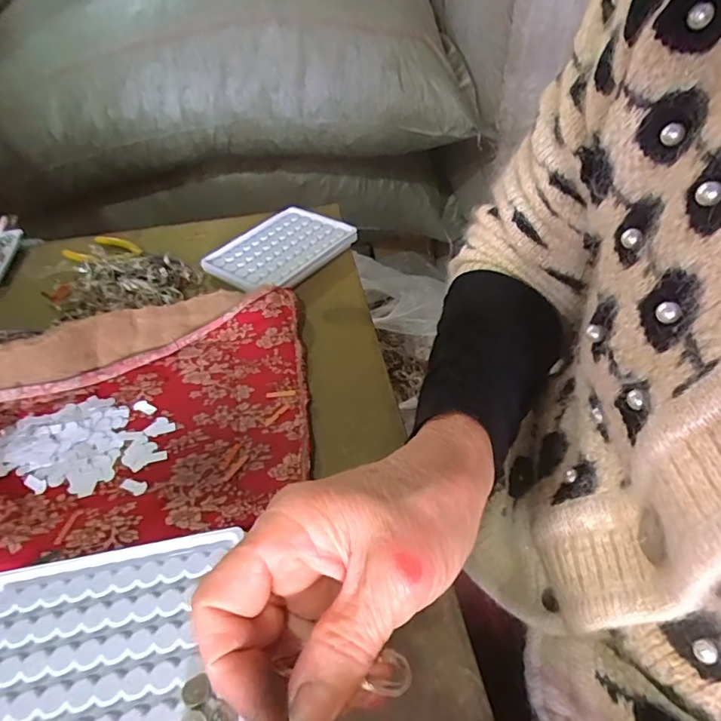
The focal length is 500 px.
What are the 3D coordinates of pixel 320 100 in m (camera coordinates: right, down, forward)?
(-0.090, -0.588, 1.135)

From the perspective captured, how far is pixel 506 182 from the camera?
0.305 meters

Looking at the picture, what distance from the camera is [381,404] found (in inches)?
14.37

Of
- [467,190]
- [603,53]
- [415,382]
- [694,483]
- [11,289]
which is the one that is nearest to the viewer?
[694,483]

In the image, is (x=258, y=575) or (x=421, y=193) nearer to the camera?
(x=258, y=575)

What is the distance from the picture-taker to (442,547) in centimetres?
17.3

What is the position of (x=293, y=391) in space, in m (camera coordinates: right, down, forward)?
(-0.049, 0.022, 0.363)

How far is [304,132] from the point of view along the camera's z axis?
1.117 m

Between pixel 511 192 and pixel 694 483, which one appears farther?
pixel 511 192

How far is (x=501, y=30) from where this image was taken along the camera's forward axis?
112.0 cm

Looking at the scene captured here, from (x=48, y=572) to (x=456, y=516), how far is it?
8.25 inches

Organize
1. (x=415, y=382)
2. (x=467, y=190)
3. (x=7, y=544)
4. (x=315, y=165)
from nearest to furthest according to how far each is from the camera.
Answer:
(x=7, y=544) → (x=415, y=382) → (x=315, y=165) → (x=467, y=190)

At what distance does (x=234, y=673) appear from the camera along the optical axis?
160 millimetres

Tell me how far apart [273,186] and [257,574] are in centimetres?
126.2

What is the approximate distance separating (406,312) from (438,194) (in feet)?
2.993

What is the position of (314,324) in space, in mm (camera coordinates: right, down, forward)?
(-39, -30, 426)

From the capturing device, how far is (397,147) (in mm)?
1174

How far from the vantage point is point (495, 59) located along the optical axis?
115.3 centimetres

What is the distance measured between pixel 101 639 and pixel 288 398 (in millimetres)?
176

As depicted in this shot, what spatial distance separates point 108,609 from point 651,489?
24.3cm

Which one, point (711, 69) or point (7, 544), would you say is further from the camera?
point (7, 544)

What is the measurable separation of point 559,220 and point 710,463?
0.164m

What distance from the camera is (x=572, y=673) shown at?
0.817 feet
